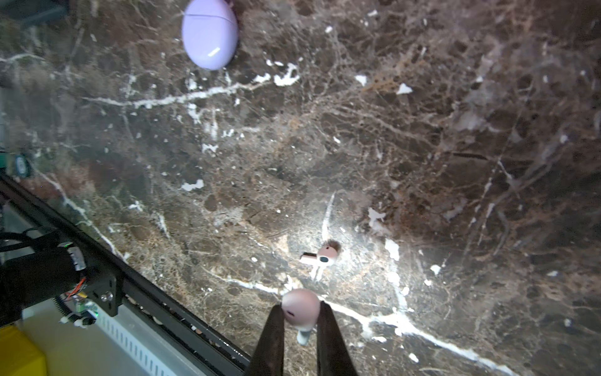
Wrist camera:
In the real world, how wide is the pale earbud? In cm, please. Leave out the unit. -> 1.4
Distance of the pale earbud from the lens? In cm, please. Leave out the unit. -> 8.4
